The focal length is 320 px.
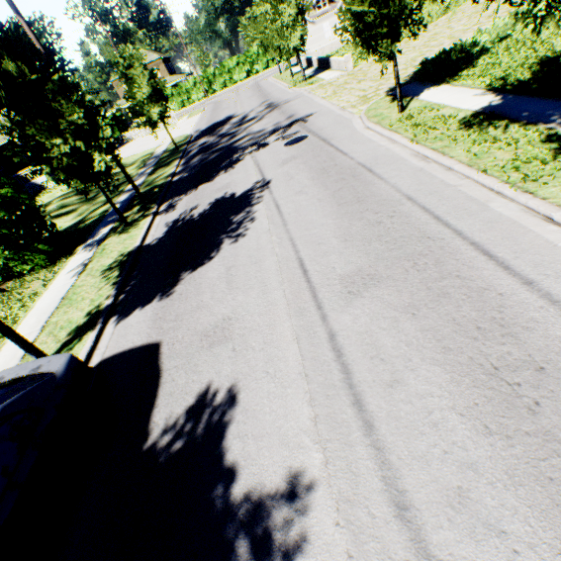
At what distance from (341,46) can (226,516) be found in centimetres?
4513

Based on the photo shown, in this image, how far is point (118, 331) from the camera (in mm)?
7067

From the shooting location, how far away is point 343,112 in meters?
14.3

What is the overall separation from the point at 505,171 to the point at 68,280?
12264mm

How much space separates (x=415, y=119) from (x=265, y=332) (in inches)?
354

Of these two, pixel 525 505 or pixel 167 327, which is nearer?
pixel 525 505

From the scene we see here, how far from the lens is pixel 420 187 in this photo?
23.4 feet

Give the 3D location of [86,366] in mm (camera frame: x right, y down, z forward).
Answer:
(-3081, 1369, 5006)

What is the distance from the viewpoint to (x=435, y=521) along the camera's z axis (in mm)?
2754

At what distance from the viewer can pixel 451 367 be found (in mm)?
3748

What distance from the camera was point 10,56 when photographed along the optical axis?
905 centimetres

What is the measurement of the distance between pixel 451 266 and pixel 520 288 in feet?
3.16

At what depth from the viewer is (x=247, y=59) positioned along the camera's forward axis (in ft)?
162

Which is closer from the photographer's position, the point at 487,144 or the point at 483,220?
the point at 483,220

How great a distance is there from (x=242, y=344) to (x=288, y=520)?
2.63 meters

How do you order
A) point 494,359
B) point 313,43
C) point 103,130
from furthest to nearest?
point 313,43 > point 103,130 > point 494,359

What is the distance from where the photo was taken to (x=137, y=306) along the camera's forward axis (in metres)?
7.65

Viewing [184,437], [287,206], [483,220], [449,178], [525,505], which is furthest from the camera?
[287,206]

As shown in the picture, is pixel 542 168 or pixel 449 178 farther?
pixel 449 178

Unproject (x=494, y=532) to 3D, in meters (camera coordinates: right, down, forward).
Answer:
(1.75, 2.07, 2.58)

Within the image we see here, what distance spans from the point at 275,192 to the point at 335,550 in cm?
887

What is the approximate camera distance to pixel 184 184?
1490 cm

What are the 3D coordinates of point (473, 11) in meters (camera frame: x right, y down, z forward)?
(10.97, -15.30, 18.21)
